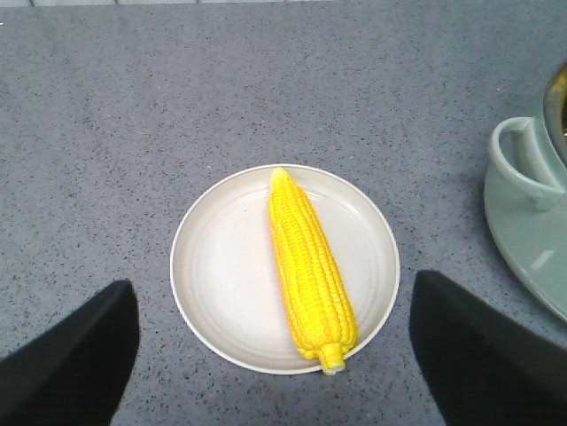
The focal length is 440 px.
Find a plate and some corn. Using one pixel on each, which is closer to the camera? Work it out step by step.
Plate: pixel (225, 287), depth ≈ 37.9 cm
Corn: pixel (320, 314), depth ≈ 31.8 cm
Compare the depths: 31.8 < 37.9
Closer: corn
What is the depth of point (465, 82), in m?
0.538
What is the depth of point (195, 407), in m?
0.334
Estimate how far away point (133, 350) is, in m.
0.117
